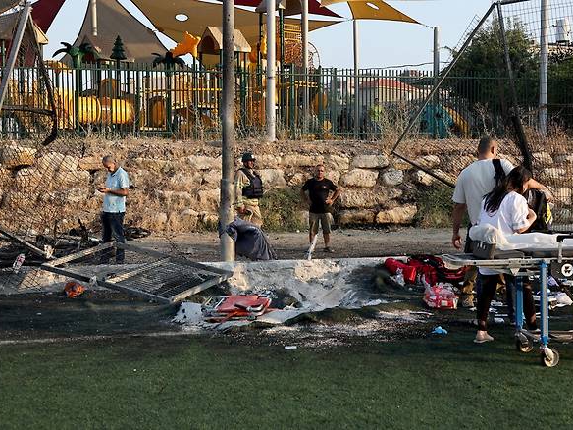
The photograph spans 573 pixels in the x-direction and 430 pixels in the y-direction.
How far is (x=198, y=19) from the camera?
26176mm

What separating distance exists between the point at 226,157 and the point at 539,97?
9.04 m

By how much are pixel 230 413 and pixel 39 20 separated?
21.7 m

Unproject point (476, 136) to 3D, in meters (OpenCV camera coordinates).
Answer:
(3.94, -1.62, 18.66)

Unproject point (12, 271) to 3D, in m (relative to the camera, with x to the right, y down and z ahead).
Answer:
(-3.06, 0.63, 10.09)

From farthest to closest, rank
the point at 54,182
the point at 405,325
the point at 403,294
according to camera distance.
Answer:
the point at 54,182, the point at 403,294, the point at 405,325

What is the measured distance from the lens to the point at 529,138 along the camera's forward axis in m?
16.4

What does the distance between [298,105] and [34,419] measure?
13.4 meters

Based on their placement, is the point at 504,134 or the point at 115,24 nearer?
the point at 504,134

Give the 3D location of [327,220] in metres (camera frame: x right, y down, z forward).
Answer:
(0.62, 0.08, 13.69)

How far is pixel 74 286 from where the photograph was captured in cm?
996

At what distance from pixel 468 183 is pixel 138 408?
460cm

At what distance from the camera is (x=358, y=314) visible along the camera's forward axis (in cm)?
862

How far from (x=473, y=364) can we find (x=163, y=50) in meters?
19.8

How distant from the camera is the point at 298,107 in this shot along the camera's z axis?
1834cm

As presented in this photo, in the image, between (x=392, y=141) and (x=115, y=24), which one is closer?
(x=392, y=141)

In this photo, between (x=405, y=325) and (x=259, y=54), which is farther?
(x=259, y=54)

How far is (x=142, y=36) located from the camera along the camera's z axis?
25.4m

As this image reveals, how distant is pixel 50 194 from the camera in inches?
590

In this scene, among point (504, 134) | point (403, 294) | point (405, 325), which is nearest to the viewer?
point (405, 325)

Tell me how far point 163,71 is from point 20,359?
34.9ft

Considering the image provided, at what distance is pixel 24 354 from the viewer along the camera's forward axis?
7247 millimetres

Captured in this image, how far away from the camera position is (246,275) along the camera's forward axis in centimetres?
1023
